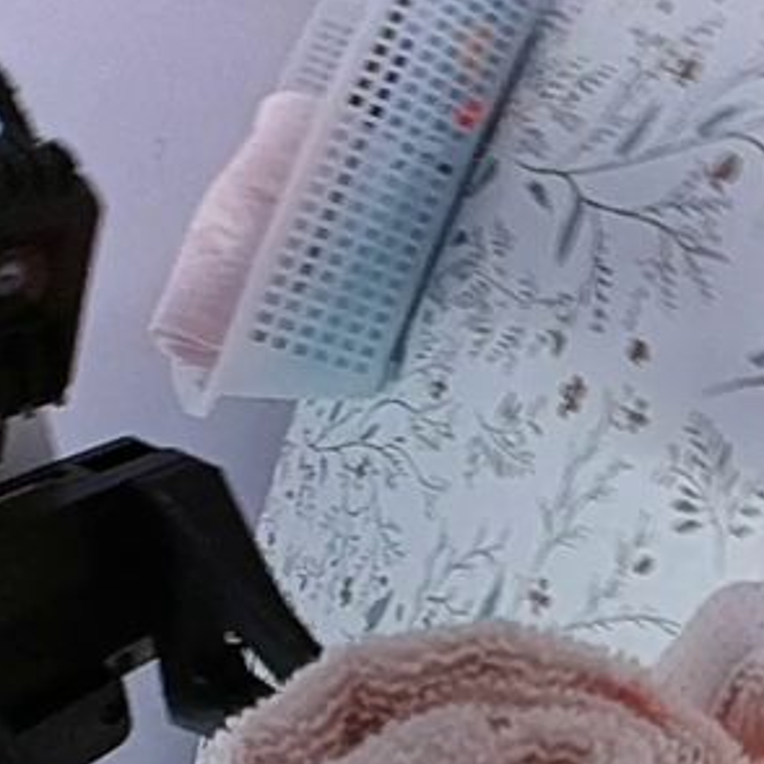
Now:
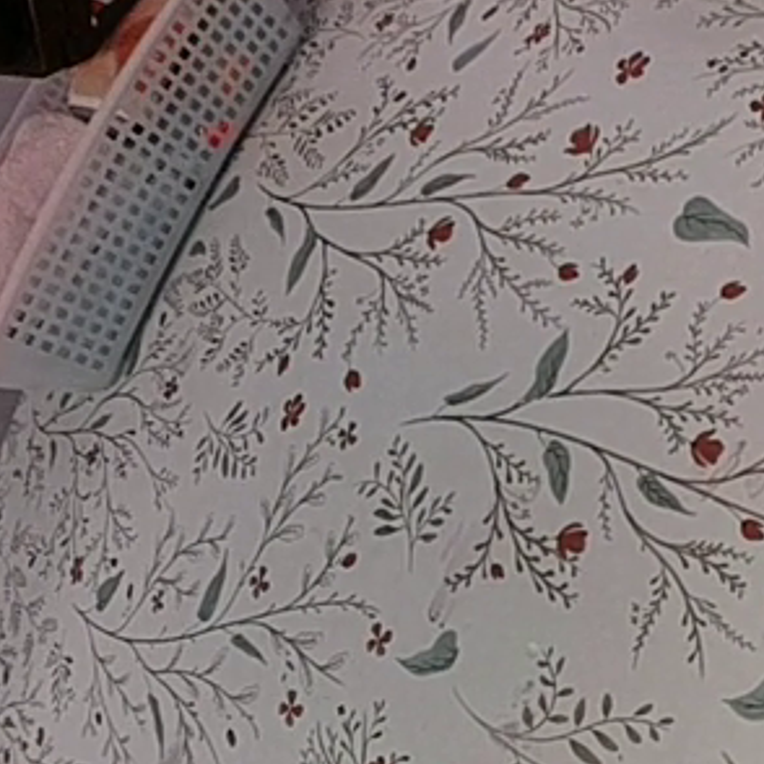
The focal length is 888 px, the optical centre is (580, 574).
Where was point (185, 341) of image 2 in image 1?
[453, 336]
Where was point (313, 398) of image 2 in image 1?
[594, 379]
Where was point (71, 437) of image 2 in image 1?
[341, 452]
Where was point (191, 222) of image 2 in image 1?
[450, 211]
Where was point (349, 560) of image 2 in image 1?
[645, 565]
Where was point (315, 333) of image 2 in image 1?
[593, 306]
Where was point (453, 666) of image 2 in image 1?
out of view
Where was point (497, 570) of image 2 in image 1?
out of view
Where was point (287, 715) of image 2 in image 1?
hidden
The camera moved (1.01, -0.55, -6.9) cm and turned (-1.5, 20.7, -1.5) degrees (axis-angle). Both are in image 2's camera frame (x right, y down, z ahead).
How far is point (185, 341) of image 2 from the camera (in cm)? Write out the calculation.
Same point in image 1: (453, 336)
Lens distortion: too large to triangulate
Estimated depth: about 46.4 cm
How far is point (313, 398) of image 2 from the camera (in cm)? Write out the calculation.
Same point in image 1: (594, 379)
Lens distortion: too large to triangulate
Estimated depth: about 38.1 cm
